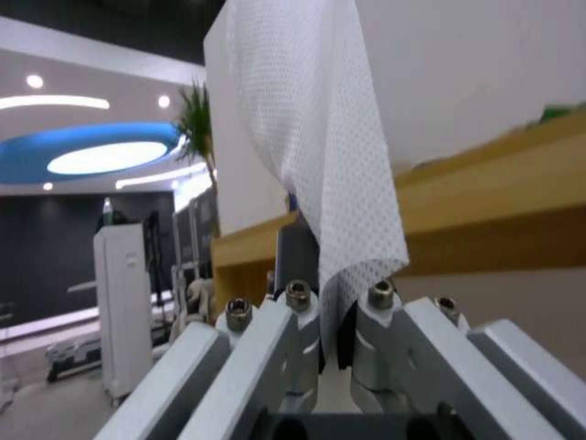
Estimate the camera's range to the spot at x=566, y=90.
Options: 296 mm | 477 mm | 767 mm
767 mm
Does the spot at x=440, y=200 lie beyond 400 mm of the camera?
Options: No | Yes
Yes
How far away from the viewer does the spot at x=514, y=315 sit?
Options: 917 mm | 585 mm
917 mm
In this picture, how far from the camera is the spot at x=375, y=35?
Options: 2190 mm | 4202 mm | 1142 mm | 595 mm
1142 mm
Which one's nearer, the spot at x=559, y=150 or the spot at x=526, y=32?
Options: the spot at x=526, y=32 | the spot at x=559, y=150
the spot at x=559, y=150
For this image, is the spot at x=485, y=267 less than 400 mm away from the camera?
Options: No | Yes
No
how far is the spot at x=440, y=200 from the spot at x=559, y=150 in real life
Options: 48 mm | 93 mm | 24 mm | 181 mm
181 mm
